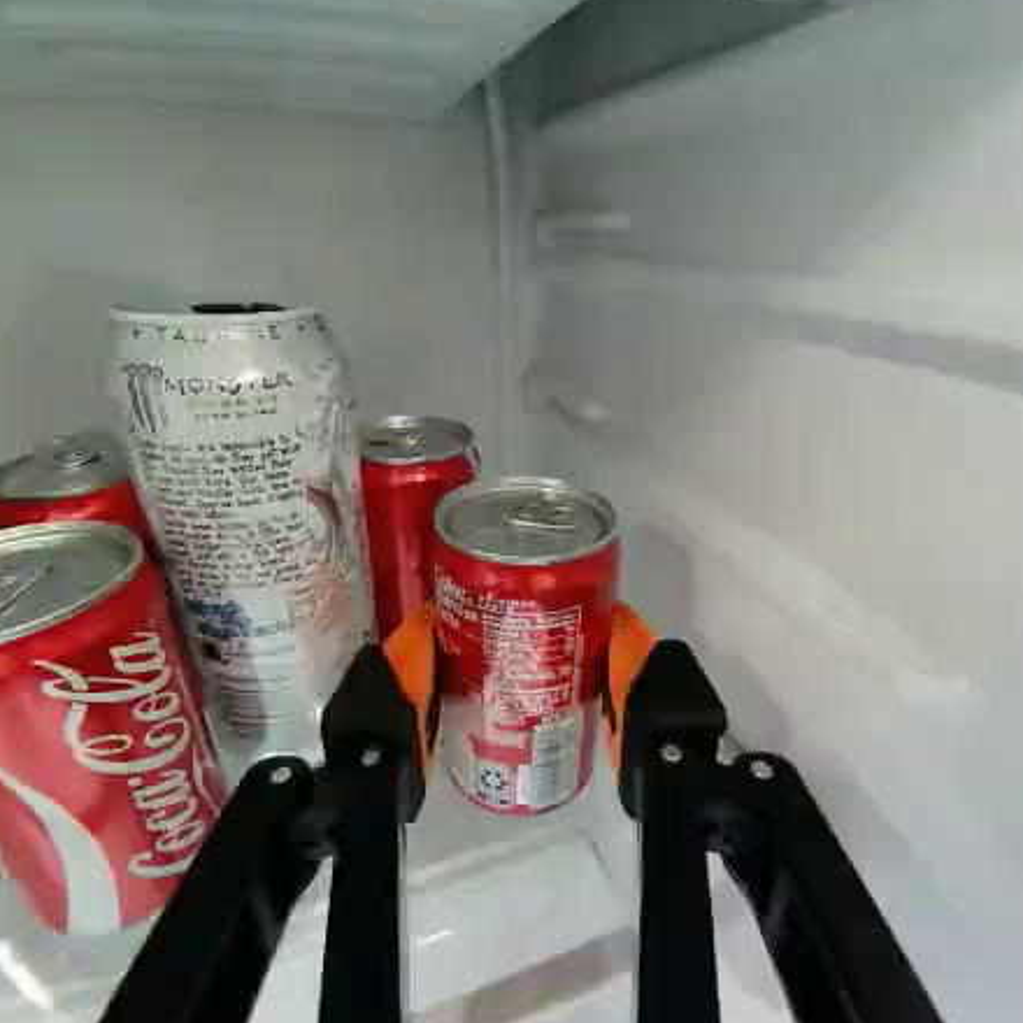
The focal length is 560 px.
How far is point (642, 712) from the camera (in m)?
0.14
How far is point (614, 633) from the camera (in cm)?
17.1
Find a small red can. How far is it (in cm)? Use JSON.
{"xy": [524, 624], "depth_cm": 14.8}
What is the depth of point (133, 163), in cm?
26.5
